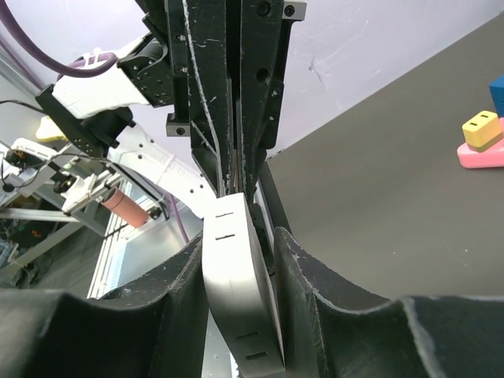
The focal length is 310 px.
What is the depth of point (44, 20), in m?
0.64
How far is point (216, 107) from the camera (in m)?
0.17
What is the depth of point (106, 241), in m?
1.01
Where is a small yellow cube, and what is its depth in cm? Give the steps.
Location: (482, 130)
Edges: (474, 117), (492, 145)
Apparent span = √((492 − 474)² + (145 − 117)²) = 33 px
Real span ≈ 4.9 cm
Depth = focal length × real span ÷ apparent span = 310 × 4.9 ÷ 33 = 46.0 cm
